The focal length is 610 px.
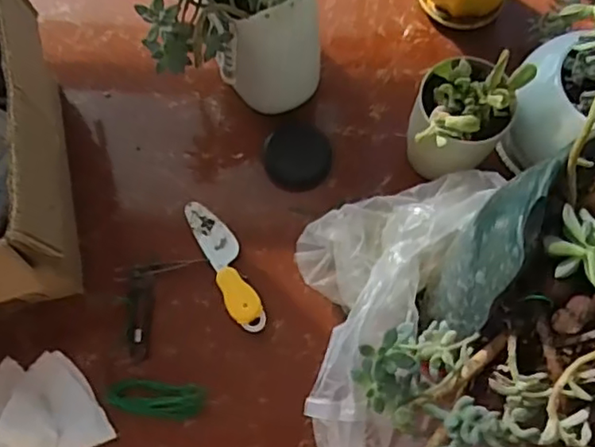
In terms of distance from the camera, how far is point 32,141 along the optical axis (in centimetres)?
42.7

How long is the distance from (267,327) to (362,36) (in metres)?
0.310

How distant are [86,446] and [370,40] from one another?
0.458 meters

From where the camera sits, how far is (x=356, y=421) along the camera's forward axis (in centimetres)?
37.9

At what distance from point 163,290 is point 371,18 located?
345 millimetres

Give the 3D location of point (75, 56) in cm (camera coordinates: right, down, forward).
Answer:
(-22.0, -16.4, 60.0)

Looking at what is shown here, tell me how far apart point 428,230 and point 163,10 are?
0.248m

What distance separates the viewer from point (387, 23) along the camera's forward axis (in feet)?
2.055

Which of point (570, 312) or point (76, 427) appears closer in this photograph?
point (570, 312)

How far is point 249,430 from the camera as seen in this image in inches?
19.78

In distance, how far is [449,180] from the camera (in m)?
0.504

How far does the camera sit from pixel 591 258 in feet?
0.981

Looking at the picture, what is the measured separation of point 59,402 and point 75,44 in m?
0.343

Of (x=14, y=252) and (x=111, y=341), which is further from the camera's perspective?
(x=111, y=341)

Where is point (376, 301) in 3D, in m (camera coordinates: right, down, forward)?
(0.051, 0.050, 0.390)

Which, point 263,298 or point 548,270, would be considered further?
point 263,298

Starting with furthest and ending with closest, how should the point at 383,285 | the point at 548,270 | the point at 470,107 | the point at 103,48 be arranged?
the point at 103,48
the point at 470,107
the point at 383,285
the point at 548,270

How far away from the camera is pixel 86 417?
0.495 m

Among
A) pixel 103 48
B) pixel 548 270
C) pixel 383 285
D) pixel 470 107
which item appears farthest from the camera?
pixel 103 48

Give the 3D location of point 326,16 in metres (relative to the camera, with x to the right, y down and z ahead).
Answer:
(0.029, -0.212, 0.626)

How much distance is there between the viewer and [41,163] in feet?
1.428

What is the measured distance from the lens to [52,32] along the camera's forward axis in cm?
60.2

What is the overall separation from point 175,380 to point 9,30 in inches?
11.87
